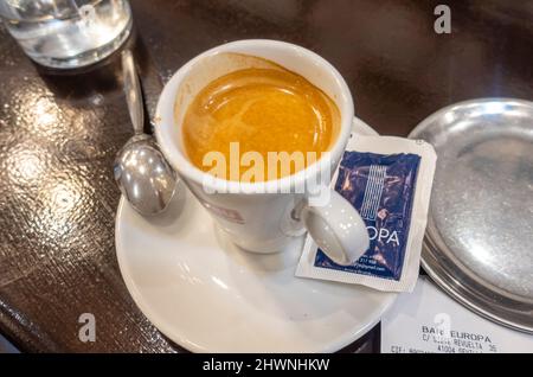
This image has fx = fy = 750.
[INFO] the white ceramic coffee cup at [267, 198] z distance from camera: 25.2 centimeters
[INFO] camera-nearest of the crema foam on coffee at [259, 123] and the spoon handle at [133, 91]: the crema foam on coffee
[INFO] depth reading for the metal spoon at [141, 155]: 31.0 centimeters
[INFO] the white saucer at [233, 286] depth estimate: 28.5 centimeters
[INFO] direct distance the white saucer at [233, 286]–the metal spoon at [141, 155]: 6.9 centimeters
